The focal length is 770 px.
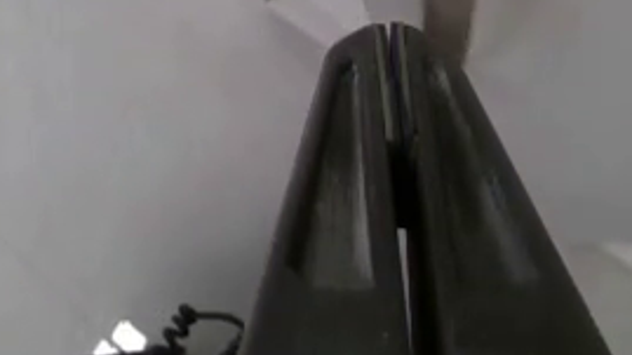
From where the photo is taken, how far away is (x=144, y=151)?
1.033 m

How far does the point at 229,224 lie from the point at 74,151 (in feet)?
0.785

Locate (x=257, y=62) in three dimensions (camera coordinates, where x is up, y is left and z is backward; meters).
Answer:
(0.155, 0.080, -1.020)

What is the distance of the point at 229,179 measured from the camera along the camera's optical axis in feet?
3.310

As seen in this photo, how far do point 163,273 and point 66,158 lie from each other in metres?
0.207

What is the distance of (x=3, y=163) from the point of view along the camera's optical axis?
1067mm

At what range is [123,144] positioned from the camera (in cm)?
104.0

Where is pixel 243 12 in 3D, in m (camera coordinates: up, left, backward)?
(0.224, 0.100, -1.033)

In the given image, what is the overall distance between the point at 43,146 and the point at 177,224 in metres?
0.221

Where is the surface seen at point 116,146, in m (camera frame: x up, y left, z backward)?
(0.044, 0.268, -1.041)

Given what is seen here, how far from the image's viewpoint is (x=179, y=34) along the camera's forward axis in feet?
3.424

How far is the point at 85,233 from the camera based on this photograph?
3.395 feet

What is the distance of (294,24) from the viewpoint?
1.015 metres

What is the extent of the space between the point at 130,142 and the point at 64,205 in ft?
0.396

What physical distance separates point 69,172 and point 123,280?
164 millimetres

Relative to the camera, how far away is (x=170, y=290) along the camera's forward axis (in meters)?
1.006

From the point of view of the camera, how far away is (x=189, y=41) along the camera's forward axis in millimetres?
1040
